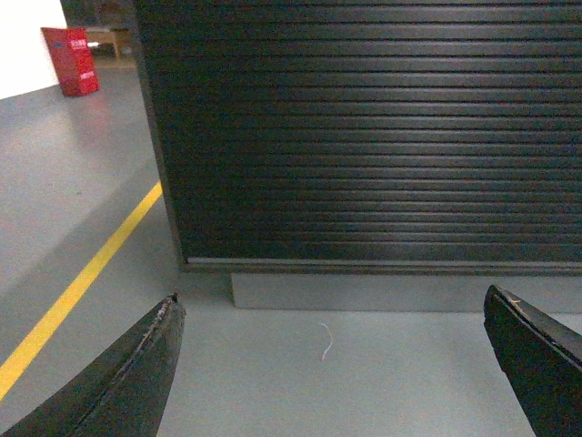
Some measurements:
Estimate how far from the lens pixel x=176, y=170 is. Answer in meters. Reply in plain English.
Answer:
From the viewpoint of this photo, pixel x=176, y=170 is 0.664 meters away.
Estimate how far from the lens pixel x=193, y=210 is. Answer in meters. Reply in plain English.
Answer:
From the viewpoint of this photo, pixel x=193, y=210 is 0.704 meters away.
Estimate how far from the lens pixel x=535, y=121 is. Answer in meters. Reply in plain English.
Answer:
From the viewpoint of this photo, pixel x=535, y=121 is 0.609 meters away.
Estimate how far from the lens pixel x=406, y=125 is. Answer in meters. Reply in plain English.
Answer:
From the viewpoint of this photo, pixel x=406, y=125 is 0.624 meters away.
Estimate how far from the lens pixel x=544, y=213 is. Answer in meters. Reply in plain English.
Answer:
From the viewpoint of this photo, pixel x=544, y=213 is 0.688 meters away.
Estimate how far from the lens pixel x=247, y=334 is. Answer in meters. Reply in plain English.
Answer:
From the viewpoint of this photo, pixel x=247, y=334 is 0.827 meters away.
